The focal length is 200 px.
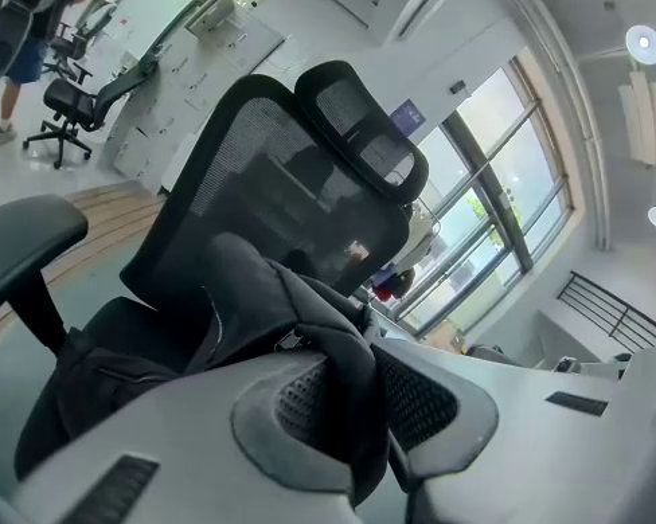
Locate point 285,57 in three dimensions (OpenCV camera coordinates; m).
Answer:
(-0.414, -1.663, 1.194)

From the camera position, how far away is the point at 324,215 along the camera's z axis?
0.45 m

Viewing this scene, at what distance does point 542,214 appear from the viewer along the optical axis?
2.50m

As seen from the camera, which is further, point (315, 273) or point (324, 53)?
point (324, 53)

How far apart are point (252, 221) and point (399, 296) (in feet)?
7.87

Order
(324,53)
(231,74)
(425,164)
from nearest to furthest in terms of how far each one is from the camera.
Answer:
(425,164) → (231,74) → (324,53)

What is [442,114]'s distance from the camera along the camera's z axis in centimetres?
169.1

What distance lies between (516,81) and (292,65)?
331.8cm

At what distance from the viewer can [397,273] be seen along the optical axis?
7.580 ft

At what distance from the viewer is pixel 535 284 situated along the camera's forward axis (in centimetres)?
273.6

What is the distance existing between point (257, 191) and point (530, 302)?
195.33 inches

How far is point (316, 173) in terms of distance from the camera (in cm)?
41.0

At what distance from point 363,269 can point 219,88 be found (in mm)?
1882

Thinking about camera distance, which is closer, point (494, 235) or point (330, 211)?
point (330, 211)

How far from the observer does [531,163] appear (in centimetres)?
210.5

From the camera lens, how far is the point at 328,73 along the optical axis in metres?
0.30

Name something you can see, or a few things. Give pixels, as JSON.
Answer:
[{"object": "bag", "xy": [260, 293]}]

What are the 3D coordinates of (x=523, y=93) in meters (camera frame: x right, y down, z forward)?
(2.951, -2.567, 1.607)
